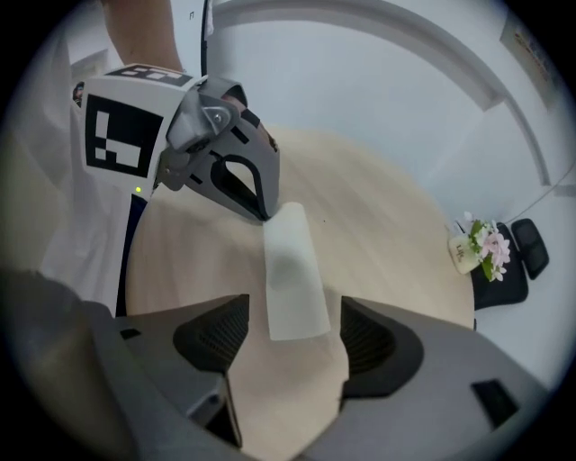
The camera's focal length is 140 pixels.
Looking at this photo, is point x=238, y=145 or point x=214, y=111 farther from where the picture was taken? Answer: Point x=238, y=145.
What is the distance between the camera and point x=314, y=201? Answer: 23.7 centimetres.
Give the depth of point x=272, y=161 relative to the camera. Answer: 11.5 centimetres.
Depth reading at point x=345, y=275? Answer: 17.7 centimetres.
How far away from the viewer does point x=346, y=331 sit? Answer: 7.2 centimetres.
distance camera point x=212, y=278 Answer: 14.3 centimetres.
